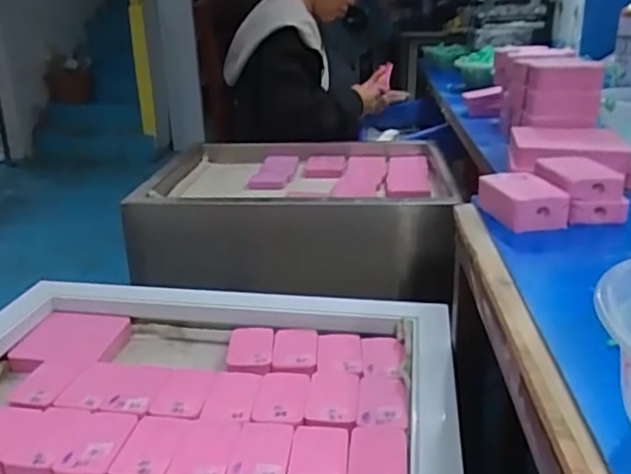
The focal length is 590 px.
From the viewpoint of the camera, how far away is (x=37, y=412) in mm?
536

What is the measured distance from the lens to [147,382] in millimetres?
569

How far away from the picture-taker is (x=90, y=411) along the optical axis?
0.535 metres

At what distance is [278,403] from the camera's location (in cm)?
54.2

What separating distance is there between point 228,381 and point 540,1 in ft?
3.484

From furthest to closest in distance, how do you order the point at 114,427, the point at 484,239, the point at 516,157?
the point at 516,157 > the point at 114,427 > the point at 484,239

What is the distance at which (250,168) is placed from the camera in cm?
119.2

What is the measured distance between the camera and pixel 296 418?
52.2 cm

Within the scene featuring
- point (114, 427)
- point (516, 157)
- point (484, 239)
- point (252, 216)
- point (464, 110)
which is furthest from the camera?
point (464, 110)

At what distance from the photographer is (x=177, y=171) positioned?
3.435 feet

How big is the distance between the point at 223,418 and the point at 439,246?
0.440 meters

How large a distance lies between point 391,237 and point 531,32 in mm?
704

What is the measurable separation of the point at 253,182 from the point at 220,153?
0.544ft

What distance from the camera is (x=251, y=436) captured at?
1.657ft

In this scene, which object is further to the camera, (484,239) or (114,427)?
(114,427)

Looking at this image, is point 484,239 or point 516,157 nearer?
point 484,239

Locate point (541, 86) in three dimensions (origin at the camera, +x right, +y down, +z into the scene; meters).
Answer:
(0.244, -0.162, 0.642)

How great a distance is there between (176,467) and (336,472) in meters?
0.126

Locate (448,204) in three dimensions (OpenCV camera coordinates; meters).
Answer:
(0.185, -0.045, 0.828)

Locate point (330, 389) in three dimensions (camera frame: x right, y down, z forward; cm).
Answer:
(1.4, 14.3, 56.5)

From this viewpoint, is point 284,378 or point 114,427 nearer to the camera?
point 114,427

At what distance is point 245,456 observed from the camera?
481 millimetres

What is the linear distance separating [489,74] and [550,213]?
0.736 m
